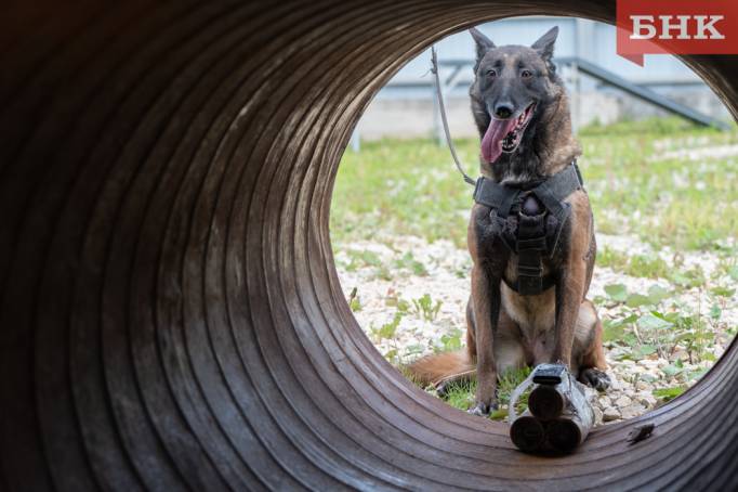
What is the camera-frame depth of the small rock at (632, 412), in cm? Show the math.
Edges: (621, 414), (645, 407)
Physical size parallel to the image plane ≈ 12.5 cm
Size in the image = √((645 − 621)² + (414 − 407)²) = 25 px
Focal length ≈ 930 px
Depth = focal length × physical size ÷ size in the image = 930 × 12.5 ÷ 25 = 465.0 cm
